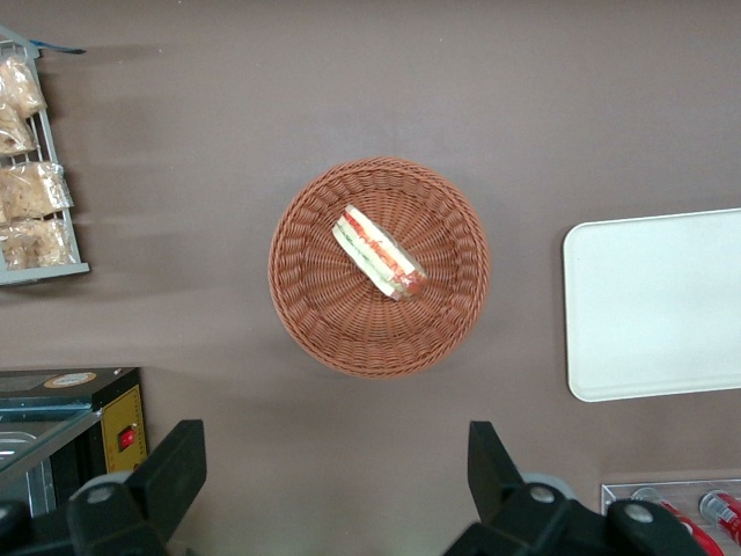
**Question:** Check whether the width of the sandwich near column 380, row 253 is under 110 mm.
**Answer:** Yes

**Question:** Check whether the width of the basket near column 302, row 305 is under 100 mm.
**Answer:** No

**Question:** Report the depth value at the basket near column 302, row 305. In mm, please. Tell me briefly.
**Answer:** Around 636 mm.

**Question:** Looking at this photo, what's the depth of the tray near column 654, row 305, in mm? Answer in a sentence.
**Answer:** The camera is 654 mm from the tray near column 654, row 305.

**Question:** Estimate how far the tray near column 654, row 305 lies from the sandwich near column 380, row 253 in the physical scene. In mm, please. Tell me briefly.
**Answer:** Best guess: 424 mm.

